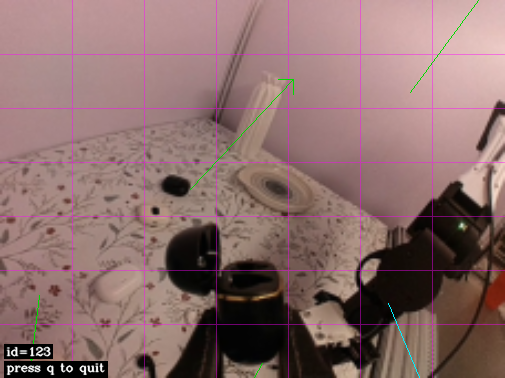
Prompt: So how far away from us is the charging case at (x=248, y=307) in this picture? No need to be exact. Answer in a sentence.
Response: Judging by eye, the charging case at (x=248, y=307) is 3 inches from the camera.

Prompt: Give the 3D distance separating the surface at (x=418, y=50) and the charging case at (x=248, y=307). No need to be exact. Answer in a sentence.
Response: Taking depth into account, the surface at (x=418, y=50) and the charging case at (x=248, y=307) are 31 inches apart.

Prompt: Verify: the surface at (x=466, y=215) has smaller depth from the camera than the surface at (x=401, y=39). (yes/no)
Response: Yes.

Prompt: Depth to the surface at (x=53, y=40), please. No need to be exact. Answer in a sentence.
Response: The surface at (x=53, y=40) lies at roughly 14 inches from the camera.

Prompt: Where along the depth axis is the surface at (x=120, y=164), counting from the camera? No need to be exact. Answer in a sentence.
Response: The estimated depth of the surface at (x=120, y=164) from the camera is 21 inches.

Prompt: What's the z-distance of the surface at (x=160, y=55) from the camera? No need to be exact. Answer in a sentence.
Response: The distance between the lens and the surface at (x=160, y=55) is 24 inches.

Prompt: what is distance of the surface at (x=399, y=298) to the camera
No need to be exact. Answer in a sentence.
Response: The surface at (x=399, y=298) is at a depth of 7 inches.

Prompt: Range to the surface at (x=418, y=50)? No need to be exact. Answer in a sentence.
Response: Looking through the camera, the surface at (x=418, y=50) is about 23 inches away.

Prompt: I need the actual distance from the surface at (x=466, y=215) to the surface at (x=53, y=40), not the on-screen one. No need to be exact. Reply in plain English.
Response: Straight-line distance, the surface at (x=466, y=215) to the surface at (x=53, y=40): 27 inches.

